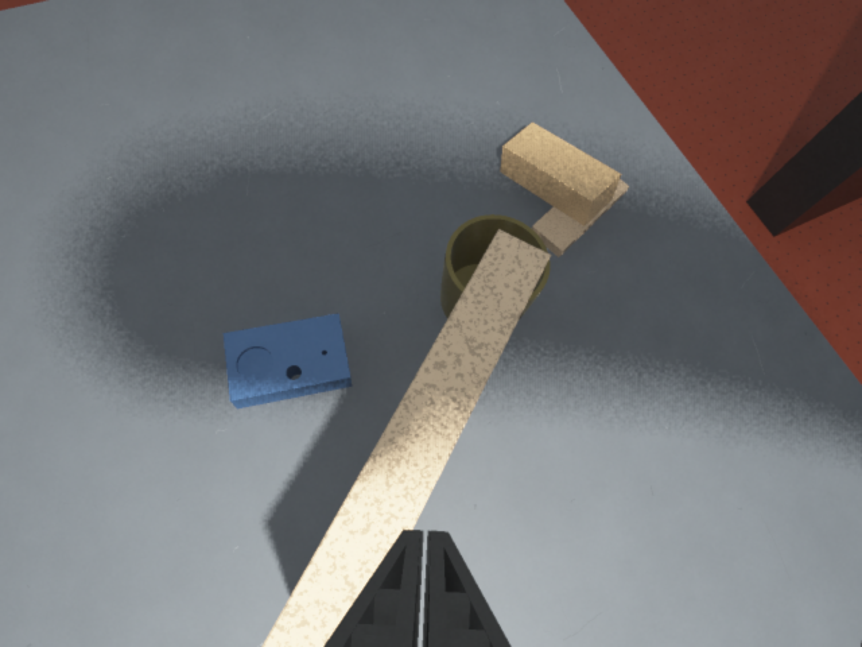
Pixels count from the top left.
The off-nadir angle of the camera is 23 deg.
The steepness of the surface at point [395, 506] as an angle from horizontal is 0 deg.
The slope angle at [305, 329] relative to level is 0 deg.
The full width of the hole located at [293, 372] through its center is 0.012 meters.
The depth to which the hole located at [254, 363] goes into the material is 0.004 meters.
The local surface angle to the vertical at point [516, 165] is 0 deg.
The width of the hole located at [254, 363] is 0.028 meters.
